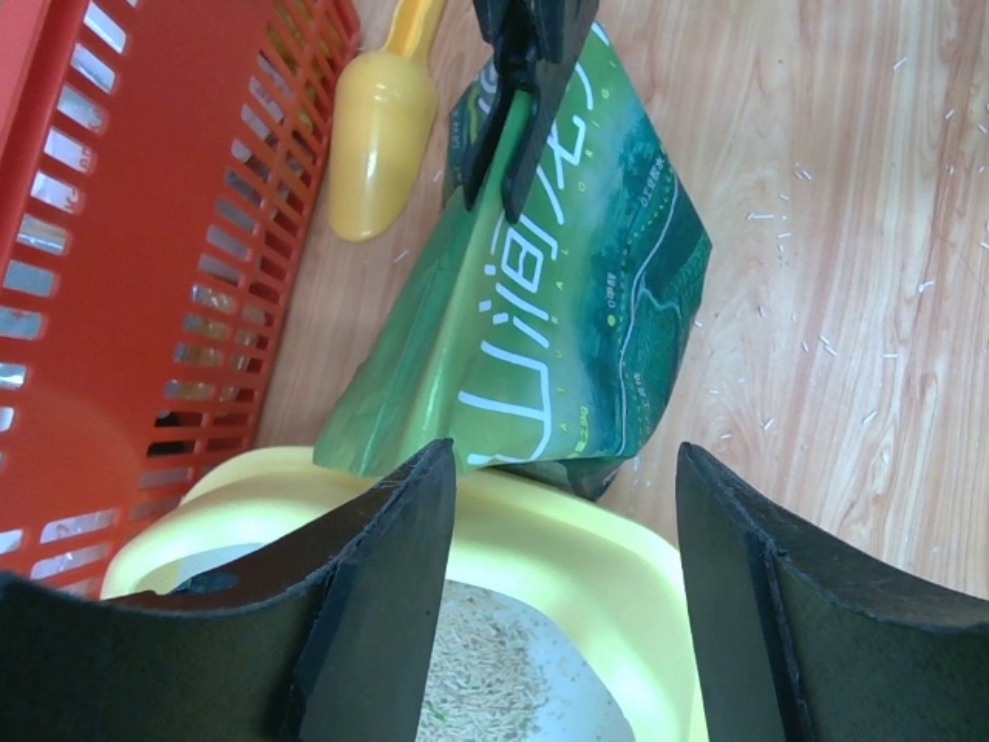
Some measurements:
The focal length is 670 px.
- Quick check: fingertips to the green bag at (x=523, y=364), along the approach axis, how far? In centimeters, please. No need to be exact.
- 7 cm more.
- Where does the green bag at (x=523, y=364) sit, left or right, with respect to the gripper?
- The answer is left.
